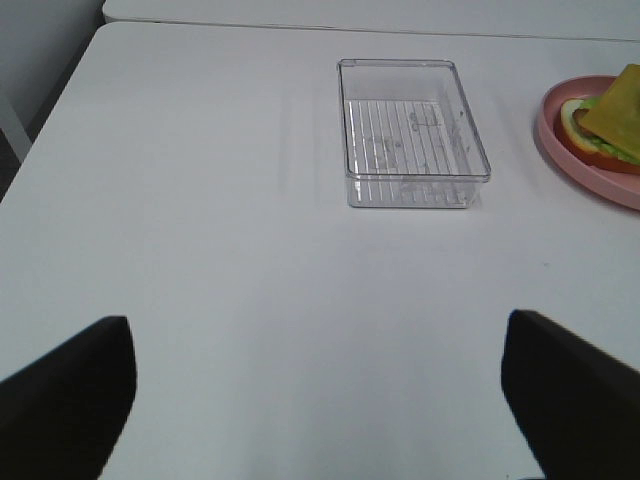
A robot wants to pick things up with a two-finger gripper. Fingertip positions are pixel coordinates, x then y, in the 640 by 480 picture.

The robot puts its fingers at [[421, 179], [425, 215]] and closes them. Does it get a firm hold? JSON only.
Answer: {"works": true}

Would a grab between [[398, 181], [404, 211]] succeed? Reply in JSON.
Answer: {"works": true}

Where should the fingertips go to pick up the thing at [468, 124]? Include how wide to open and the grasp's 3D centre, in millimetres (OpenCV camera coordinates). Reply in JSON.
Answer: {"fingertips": [[432, 125], [491, 150]], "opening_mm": 68, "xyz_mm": [152, -85, 525]}

